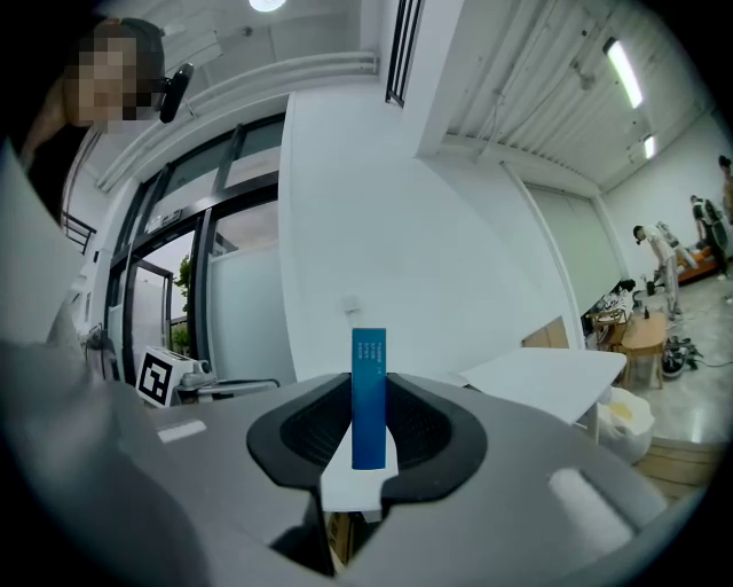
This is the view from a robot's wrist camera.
camera range to the spot at (489, 307) (centimeters):
102.2
the spot at (512, 178) z distance from camera (centimeters):
143.6
the spot at (354, 185) z-depth (centimeters):
119.5
line length the spot at (426, 253) to the spot at (489, 307) (centimeters):
56.4
real distance the spot at (490, 162) to the spot at (512, 178) (centimeters):
31.3
range to the spot at (305, 375) (centimeters):
83.5
estimated depth of the spot at (471, 370) (centimeters):
74.0
real distance the spot at (305, 375) to the spot at (354, 185) (centimeters):
132.5
